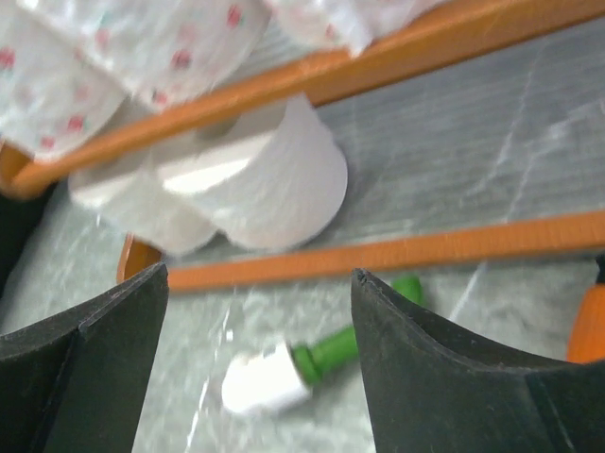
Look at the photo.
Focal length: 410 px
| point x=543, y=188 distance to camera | 27.9 cm. |
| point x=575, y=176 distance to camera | 27.3 cm. |
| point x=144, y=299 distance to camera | 12.0 cm. |
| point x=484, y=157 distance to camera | 30.7 cm. |
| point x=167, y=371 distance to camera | 35.1 cm. |
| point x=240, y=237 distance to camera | 30.4 cm. |
